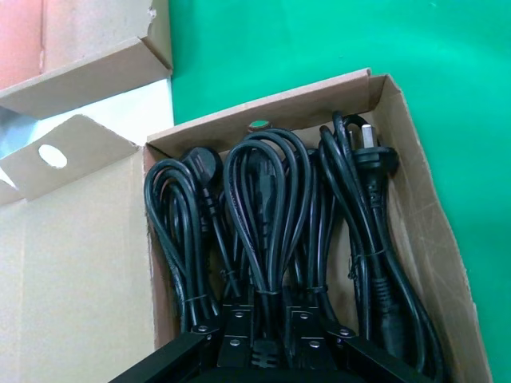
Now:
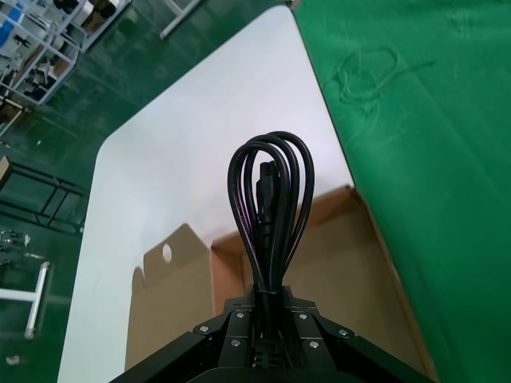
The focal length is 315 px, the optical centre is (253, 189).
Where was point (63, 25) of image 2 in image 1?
out of view
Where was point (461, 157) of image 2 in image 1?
out of view
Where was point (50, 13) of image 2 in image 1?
out of view
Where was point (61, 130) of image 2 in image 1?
out of view
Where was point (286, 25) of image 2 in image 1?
out of view
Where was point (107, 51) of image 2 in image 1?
out of view
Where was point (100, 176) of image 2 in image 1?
out of view
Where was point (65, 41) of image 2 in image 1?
out of view
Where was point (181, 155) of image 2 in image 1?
out of view
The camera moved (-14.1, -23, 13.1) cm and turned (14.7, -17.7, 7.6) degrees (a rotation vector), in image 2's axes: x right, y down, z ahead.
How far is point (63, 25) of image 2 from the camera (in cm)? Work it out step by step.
Match in image 1: out of view, so can't triangulate
Estimated depth ≈ 228.5 cm
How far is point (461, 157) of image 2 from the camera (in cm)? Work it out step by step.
Match in image 1: out of view, so can't triangulate
Estimated depth ≈ 29.6 cm
